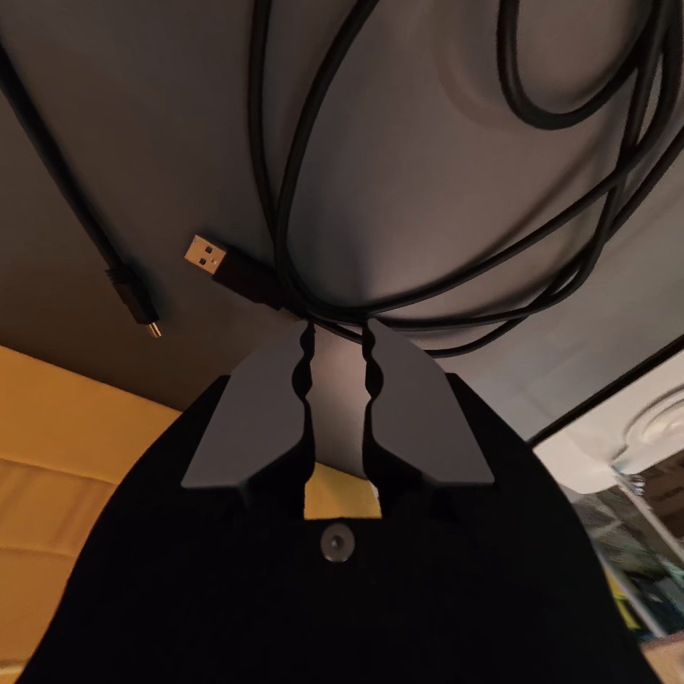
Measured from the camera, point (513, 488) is 6.2 centimeters away.
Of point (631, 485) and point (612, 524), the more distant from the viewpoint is point (612, 524).
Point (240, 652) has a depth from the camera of 3.9 centimeters.
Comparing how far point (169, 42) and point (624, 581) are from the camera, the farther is point (624, 581).
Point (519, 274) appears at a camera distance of 15.1 centimeters.
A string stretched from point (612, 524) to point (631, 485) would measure 363.8 centimeters.
